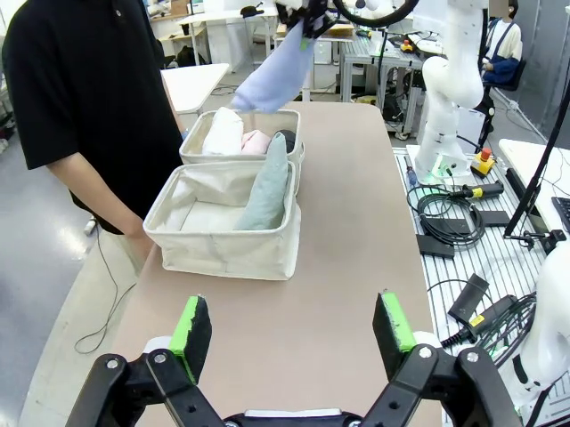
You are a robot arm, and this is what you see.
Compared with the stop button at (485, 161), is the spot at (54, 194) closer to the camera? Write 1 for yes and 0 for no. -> 0
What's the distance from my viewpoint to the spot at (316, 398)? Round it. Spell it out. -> forty-six centimetres
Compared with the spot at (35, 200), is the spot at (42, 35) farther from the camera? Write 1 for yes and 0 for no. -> 0
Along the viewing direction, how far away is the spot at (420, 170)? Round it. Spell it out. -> one hundred six centimetres
